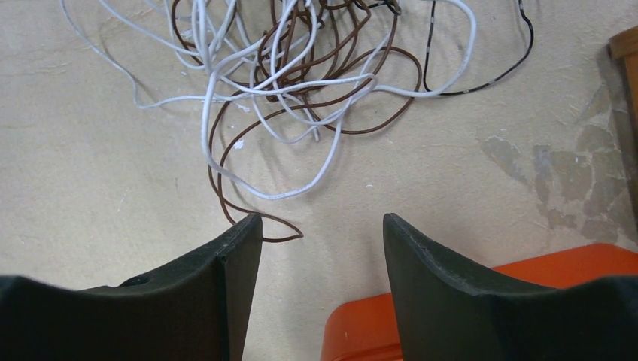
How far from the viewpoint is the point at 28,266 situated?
0.724ft

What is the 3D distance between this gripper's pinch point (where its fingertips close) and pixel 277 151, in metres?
0.063

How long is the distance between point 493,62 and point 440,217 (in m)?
0.091

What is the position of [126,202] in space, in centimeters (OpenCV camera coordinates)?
(-12.8, 1.1, 20.8)

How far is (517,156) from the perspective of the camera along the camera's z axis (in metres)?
0.182

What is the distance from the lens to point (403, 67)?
0.182m

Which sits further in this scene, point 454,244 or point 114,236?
point 114,236

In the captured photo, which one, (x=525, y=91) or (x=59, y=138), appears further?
(x=59, y=138)

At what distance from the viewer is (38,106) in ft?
0.677

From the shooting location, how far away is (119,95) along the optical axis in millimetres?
200

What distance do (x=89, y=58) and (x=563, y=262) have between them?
0.301 meters

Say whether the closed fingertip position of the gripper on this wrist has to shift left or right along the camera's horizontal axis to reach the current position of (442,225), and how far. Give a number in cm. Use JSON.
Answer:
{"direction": "right", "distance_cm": 7.0}

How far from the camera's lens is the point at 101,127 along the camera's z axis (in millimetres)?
204

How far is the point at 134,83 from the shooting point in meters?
0.197

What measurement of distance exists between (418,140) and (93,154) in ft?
0.664

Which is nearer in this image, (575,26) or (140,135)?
(575,26)

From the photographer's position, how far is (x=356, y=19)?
181mm

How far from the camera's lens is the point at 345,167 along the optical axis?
0.192 metres

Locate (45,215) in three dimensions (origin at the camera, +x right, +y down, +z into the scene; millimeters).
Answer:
(-186, 20, 215)

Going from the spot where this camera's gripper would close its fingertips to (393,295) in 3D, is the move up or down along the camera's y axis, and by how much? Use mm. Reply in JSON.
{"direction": "down", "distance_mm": 28}

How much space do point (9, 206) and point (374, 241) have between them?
0.797ft

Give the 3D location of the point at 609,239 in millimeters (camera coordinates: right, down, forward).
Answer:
(161, 30, 182)

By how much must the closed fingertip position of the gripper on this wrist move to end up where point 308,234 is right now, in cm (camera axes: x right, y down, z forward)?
(-0.9, 1.4, 5.0)

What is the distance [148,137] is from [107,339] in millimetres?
179

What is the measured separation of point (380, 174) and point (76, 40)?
0.203 m
